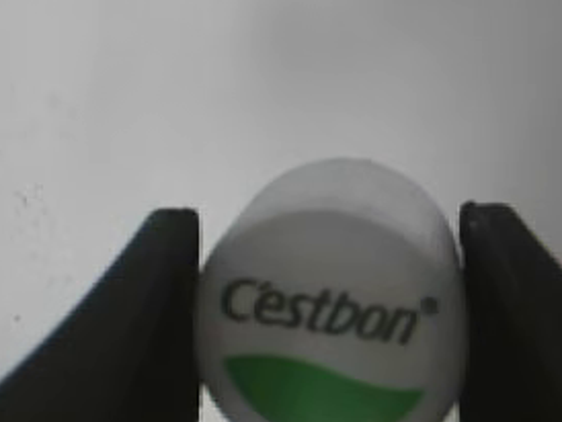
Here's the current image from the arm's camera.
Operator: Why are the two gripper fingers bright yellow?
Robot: The gripper fingers aren't yellow; they are black or very dark.
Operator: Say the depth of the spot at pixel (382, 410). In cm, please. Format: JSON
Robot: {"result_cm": 11.5}
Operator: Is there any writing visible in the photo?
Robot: Yes, there is.
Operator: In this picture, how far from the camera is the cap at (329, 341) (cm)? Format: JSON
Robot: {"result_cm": 11.4}
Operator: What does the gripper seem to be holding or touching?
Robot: A round white cap, apparently on a bottle
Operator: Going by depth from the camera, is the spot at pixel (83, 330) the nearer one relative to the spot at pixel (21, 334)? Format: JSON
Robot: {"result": true}
